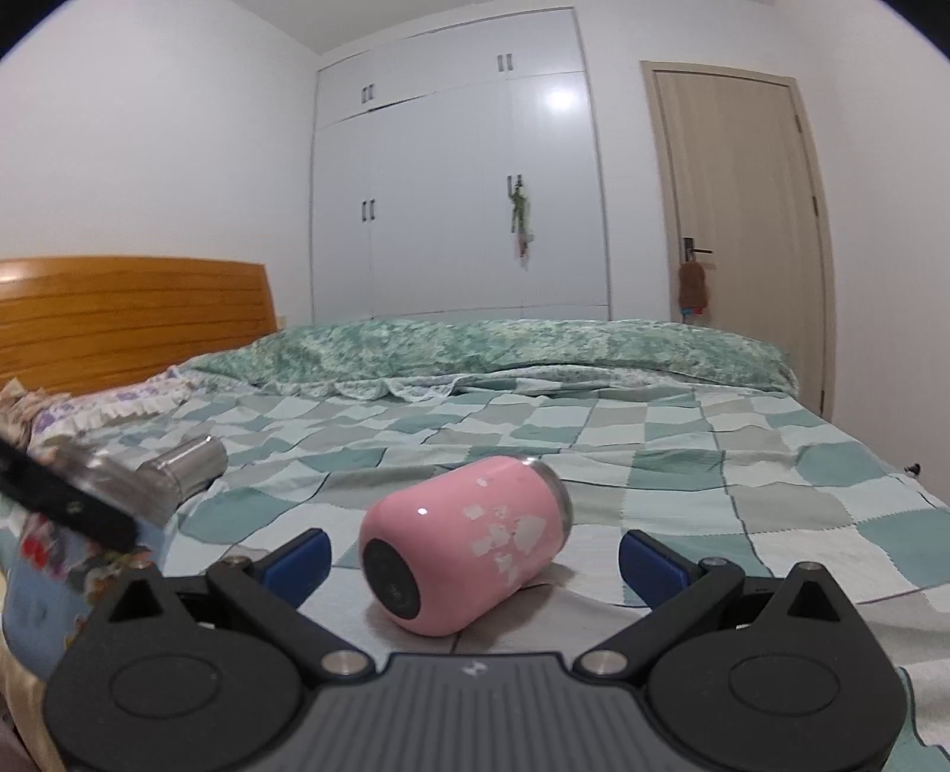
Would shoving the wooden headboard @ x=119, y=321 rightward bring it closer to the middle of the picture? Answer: yes
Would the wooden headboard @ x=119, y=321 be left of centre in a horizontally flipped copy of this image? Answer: no
